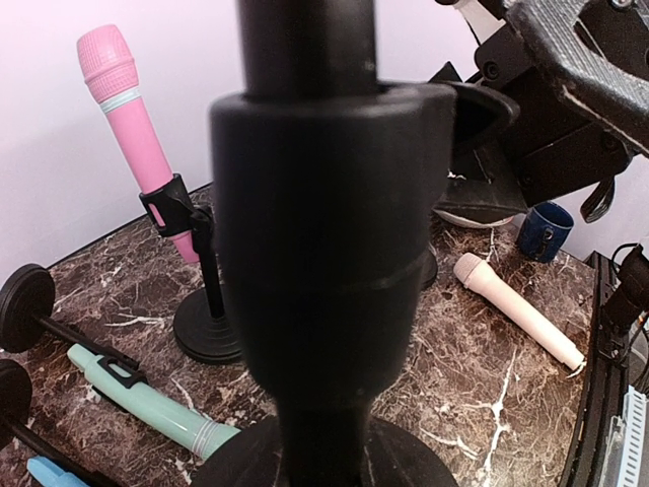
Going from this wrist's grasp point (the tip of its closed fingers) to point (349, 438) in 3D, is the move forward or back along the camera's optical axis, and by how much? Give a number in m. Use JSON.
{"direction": "back", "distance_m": 0.038}

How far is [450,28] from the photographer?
1.934 ft

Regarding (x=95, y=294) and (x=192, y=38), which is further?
(x=192, y=38)

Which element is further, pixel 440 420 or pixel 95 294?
pixel 95 294

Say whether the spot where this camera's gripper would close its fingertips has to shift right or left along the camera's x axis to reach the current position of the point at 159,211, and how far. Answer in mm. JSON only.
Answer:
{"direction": "left", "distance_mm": 138}

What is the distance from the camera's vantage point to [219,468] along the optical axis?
0.064 m

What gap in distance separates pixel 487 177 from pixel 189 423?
0.290 m

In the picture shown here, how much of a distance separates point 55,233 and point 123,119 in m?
0.342

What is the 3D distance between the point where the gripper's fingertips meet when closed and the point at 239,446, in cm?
2.9

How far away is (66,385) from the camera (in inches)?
11.86

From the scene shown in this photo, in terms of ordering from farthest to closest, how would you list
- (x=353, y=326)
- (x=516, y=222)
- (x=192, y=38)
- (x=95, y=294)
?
(x=516, y=222) → (x=192, y=38) → (x=95, y=294) → (x=353, y=326)

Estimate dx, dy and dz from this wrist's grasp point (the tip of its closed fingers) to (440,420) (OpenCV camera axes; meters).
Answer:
(0.129, 0.132, 0.227)

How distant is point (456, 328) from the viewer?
42.1 centimetres

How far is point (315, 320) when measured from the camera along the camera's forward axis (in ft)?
0.122

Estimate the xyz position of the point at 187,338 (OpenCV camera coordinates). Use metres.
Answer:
(-0.144, 0.104, 0.360)

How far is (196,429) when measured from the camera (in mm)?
259

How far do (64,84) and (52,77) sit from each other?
22 millimetres

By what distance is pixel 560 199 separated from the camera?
1.968 ft

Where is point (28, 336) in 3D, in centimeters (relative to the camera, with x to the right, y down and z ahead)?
(-33.6, 10.7, 30.1)

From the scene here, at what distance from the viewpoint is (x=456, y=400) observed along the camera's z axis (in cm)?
33.9

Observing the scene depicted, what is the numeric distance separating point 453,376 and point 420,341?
6.2 centimetres

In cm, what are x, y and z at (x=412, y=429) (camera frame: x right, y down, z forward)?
(9.8, 18.9, 31.2)

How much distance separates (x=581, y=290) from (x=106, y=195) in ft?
2.728

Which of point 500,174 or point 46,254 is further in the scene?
point 46,254

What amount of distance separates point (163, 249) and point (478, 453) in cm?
49.2

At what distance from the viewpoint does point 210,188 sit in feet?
2.100

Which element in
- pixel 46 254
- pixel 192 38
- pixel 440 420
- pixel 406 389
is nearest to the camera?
pixel 440 420
